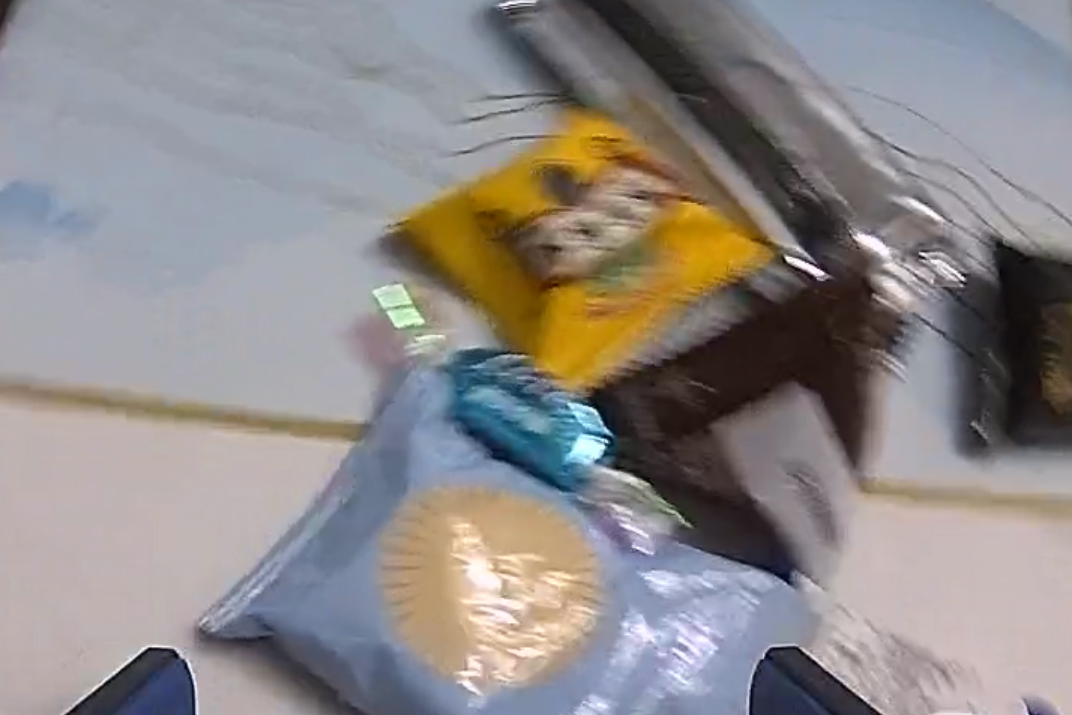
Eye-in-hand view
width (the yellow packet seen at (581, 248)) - 0.049 meters
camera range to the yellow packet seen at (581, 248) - 0.213 meters
